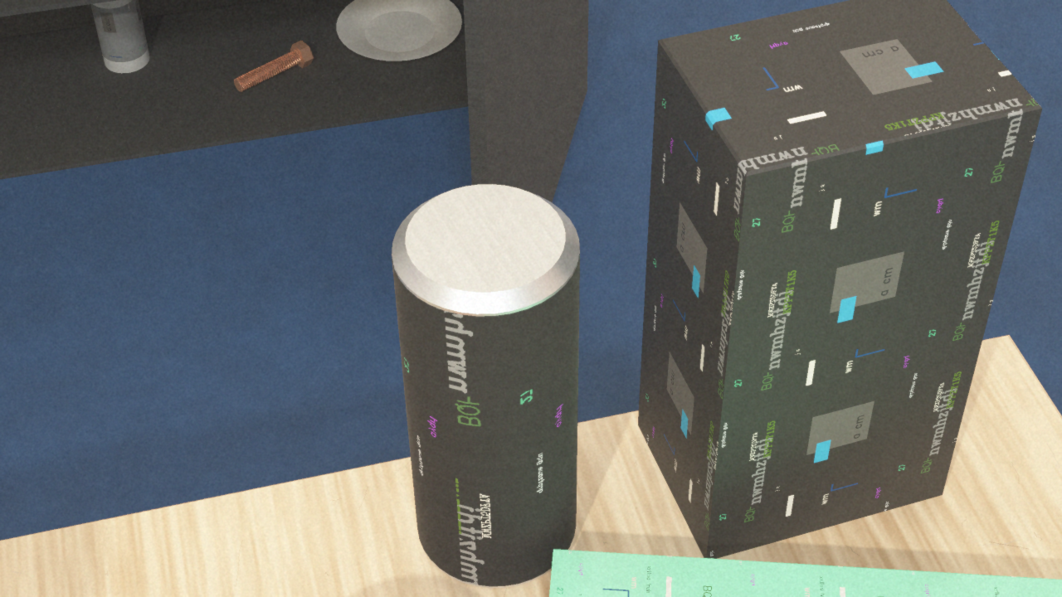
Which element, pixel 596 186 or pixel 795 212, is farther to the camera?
pixel 596 186

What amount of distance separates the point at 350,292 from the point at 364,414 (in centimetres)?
16.0

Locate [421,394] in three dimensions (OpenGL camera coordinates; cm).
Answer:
(-3.2, -2.8, -48.8)

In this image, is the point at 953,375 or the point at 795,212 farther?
the point at 953,375

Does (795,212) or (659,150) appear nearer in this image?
(795,212)

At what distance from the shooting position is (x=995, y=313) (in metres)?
1.59

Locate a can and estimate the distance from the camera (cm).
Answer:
(490, 379), 47.1 cm

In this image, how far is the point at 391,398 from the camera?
4.998ft

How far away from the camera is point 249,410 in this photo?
151.4cm

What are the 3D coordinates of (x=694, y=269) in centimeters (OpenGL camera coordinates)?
(4.8, 0.9, -49.3)

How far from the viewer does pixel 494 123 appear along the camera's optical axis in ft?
4.44

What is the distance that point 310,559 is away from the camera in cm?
55.5

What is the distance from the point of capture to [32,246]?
1.67 m

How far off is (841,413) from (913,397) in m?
0.03

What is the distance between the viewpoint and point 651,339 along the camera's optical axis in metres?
0.55

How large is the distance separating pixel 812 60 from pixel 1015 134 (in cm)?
5.9

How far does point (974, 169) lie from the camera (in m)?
0.46

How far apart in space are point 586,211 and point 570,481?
3.886 ft
